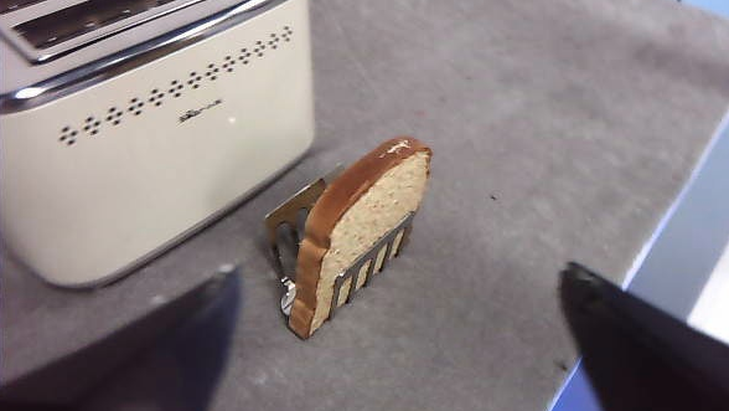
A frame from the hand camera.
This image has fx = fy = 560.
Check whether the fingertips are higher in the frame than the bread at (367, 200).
No.
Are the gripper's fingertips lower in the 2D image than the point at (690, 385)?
No.
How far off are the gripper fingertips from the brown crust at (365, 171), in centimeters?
Roughly 18.5 centimeters.
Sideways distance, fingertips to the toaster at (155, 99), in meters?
It's 0.154 meters to the left.
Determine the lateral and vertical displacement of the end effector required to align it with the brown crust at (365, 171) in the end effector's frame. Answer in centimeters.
Shift 2.2 centimeters to the left and 4.0 centimeters down.
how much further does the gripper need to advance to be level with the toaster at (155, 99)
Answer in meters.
0.228 meters in the pointing direction.
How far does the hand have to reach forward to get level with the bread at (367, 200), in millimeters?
Roughly 182 millimeters ahead of the tips.
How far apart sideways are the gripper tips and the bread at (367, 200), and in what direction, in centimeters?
Probably 2.1 centimeters to the left.
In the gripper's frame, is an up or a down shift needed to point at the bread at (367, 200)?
In the tool frame, the vertical direction toward the bread at (367, 200) is down.
